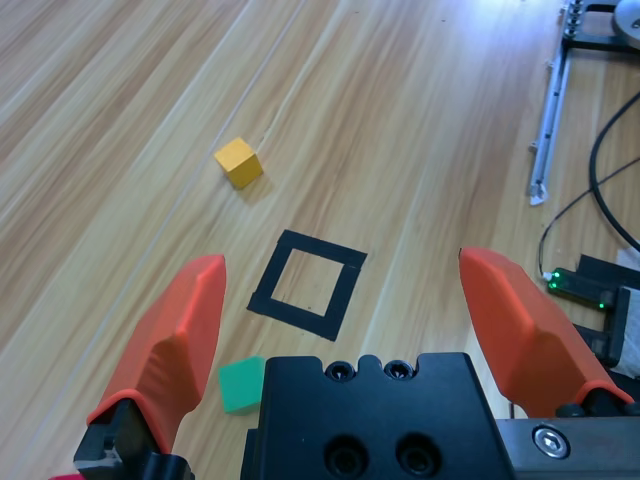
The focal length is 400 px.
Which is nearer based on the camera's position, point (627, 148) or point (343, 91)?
point (627, 148)

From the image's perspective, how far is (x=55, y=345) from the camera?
44.4 cm

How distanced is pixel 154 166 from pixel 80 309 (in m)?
0.209

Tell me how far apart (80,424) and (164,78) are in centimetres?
50.4

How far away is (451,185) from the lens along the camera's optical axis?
451mm

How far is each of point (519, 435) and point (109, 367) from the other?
1.484 ft

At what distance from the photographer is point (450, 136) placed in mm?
483

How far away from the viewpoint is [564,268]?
376 mm

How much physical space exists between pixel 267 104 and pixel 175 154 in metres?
0.147

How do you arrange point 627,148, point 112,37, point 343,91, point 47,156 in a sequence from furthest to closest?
point 112,37 > point 47,156 > point 343,91 > point 627,148

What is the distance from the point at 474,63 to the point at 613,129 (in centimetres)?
19.0

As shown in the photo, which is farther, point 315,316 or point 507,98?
point 507,98

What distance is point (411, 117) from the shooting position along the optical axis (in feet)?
1.659

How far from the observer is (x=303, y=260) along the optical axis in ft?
1.443

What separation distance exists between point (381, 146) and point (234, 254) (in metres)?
0.225

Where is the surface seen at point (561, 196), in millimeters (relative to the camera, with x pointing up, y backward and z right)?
(50, -421, 262)

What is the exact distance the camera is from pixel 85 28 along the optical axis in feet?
2.403

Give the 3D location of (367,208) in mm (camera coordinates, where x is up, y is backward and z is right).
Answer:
(40, -456, 56)

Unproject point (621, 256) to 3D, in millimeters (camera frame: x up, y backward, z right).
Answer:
(-13, -383, 298)

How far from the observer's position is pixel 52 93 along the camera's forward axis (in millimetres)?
658

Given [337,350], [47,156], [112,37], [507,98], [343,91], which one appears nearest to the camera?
[337,350]

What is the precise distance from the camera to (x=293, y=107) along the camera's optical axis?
549 mm

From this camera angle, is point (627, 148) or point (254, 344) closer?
point (254, 344)
